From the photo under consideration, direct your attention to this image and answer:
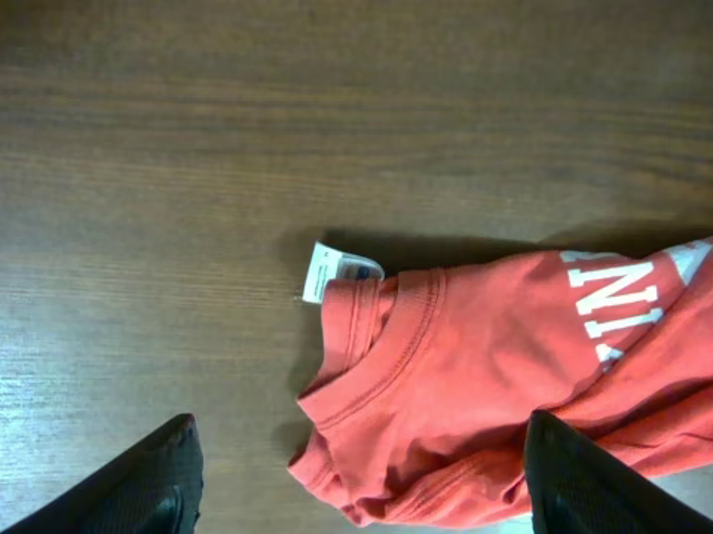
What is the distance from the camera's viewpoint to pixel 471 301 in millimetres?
232

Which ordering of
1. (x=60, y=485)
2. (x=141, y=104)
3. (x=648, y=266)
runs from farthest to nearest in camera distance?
(x=60, y=485), (x=648, y=266), (x=141, y=104)

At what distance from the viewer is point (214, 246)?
230 millimetres

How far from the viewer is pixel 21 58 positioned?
7.88 inches

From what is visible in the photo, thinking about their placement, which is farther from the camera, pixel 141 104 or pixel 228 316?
pixel 228 316

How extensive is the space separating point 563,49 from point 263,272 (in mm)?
177

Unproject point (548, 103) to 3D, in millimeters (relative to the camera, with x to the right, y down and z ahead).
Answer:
(92, -79, 228)

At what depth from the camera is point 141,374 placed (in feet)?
0.803

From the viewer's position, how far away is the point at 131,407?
249mm

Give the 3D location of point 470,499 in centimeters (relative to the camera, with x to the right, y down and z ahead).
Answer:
(5.9, 12.0, 24.7)

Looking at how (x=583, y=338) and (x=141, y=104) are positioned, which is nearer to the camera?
(x=141, y=104)

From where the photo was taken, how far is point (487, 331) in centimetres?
23.5

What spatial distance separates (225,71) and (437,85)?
0.095m

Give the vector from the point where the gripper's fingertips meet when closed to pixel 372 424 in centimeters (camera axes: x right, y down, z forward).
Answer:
(0.7, 4.6, 14.7)

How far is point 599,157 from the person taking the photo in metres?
0.239

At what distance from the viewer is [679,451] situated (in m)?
0.258

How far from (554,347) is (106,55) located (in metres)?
0.245

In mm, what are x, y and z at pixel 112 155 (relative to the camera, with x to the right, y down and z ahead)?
(-108, -49, 214)

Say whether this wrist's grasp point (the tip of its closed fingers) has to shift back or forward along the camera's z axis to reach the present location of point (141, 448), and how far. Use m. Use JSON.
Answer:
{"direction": "back", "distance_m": 0.018}

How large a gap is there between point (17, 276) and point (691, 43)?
1.111 feet

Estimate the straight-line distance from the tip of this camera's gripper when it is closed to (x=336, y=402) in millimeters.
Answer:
148

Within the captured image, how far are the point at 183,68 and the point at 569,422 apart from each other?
254mm

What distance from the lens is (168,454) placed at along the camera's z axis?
81 millimetres

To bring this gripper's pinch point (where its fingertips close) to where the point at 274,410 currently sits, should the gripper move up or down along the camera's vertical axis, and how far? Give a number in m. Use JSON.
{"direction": "down", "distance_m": 0.043}

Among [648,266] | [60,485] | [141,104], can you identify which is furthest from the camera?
[60,485]

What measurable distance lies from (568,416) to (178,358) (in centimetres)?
20.2

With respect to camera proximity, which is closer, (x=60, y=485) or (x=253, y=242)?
(x=253, y=242)
